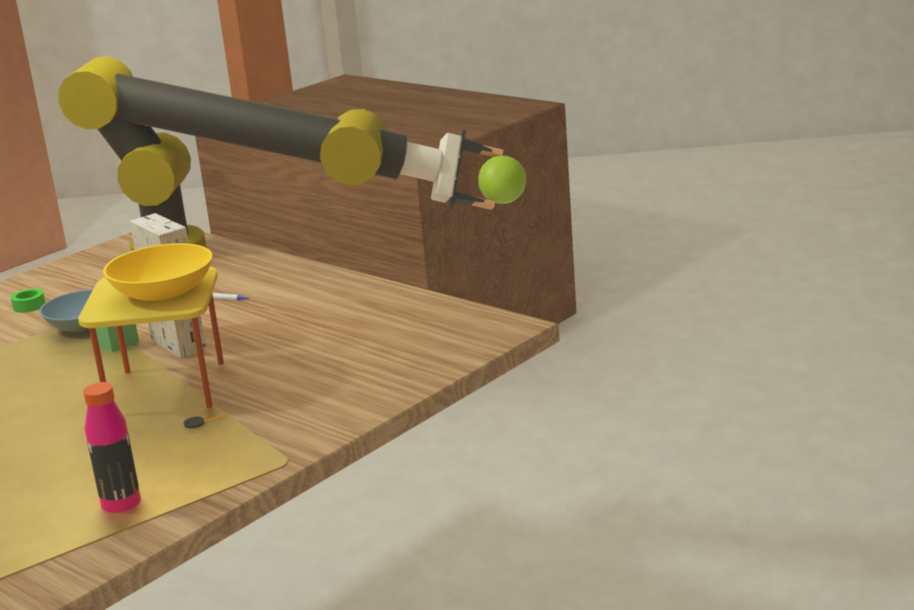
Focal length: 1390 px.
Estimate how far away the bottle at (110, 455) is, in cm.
150.7
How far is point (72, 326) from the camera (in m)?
1.908
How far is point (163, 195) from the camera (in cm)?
210.5
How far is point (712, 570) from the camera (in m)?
2.595
